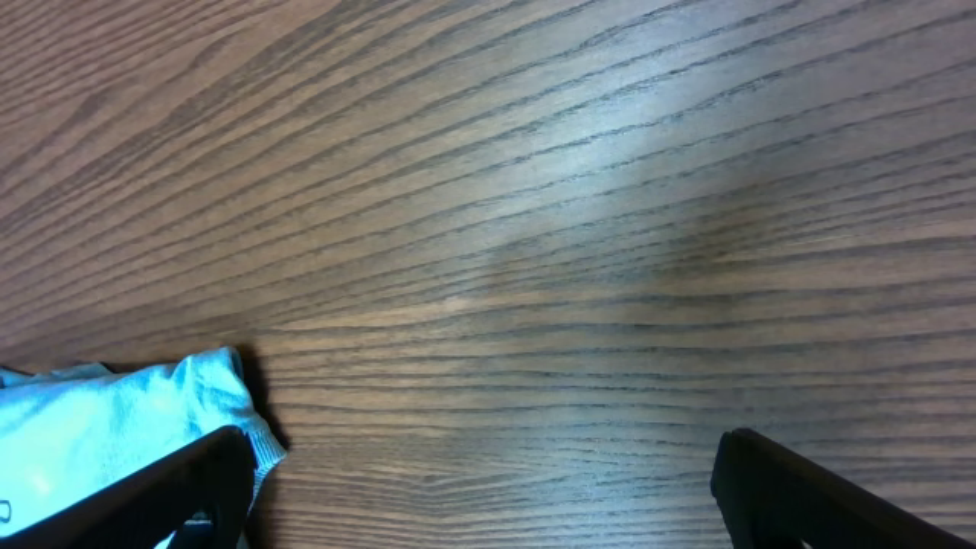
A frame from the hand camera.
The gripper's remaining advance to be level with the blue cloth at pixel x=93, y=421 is 9cm.
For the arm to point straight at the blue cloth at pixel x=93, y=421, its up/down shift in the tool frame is 7cm down.
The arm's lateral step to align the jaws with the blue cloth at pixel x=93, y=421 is 17cm to the left.
